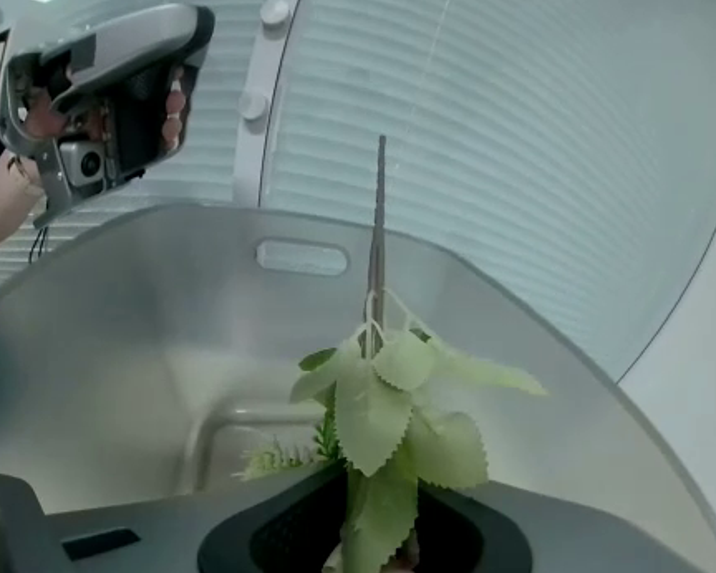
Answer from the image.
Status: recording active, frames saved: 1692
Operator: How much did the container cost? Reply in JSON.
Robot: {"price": null, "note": "The photo doesn't show what the container cost."}
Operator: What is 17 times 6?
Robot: 17 times 6 is 102.
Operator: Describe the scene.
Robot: A gripper holds a leafy pale green sprig, with its stem pointing up, in front of a grey plastic container. Behind the container is a pale, finely striped surface like blinds. At the upper left, a hand is visible by a grey and black device with a small camera.
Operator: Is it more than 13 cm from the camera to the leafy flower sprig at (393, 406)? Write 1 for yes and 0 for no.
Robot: 0
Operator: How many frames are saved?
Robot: 1692 frames
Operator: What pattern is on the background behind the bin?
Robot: It has a pattern of many thin, parallel lines, like closed blinds.
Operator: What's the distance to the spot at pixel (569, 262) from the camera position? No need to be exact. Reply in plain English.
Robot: The spot at pixel (569, 262) sits about 40 cm away.
